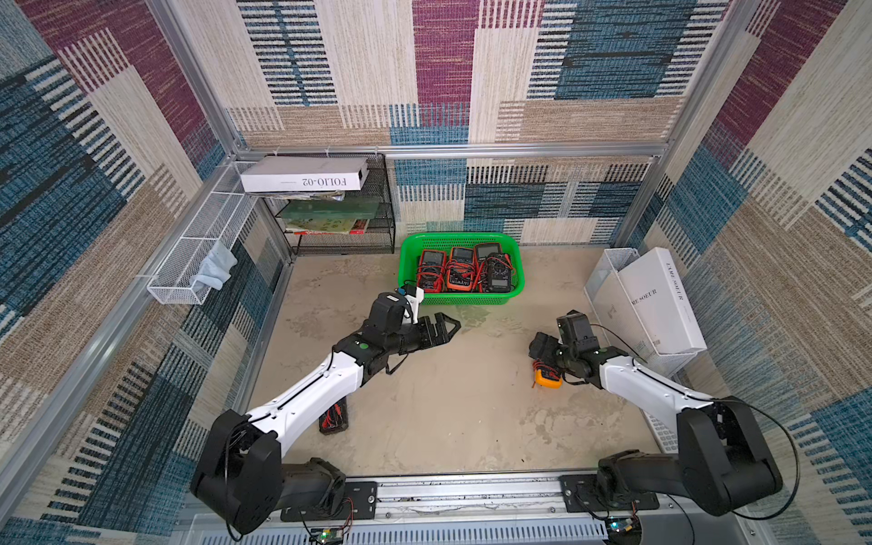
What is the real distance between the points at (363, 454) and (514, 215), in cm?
84.8
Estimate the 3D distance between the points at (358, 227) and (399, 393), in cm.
49.1
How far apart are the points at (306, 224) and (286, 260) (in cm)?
29.7
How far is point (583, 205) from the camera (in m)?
1.14
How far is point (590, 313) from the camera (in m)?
1.05
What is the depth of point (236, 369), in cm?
95.9
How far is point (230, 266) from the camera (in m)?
0.74
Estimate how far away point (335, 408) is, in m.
0.84
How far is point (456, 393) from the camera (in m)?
0.91
